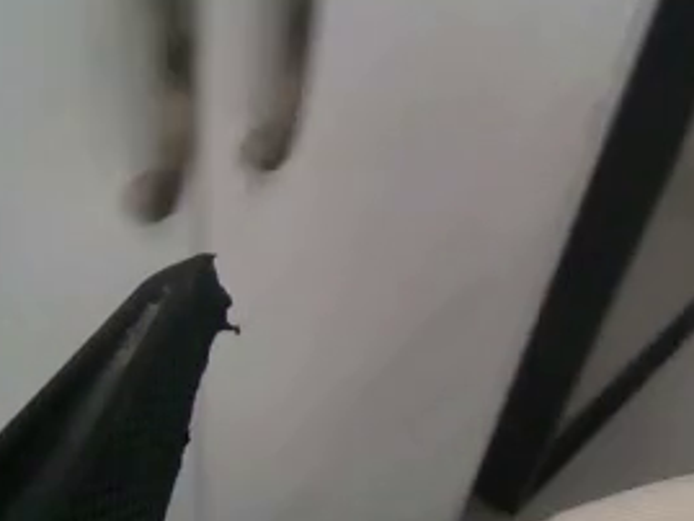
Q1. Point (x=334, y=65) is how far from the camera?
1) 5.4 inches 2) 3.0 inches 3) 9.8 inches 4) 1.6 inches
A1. 3

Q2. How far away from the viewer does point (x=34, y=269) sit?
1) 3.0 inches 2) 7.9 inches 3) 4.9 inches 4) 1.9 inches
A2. 2

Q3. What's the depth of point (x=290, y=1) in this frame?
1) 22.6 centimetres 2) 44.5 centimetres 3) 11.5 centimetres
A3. 1

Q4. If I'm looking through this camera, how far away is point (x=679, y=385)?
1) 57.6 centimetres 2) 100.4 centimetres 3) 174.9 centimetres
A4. 2

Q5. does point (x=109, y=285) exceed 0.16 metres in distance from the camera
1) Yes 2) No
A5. 1

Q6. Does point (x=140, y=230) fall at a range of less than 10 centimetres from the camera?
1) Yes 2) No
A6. 2

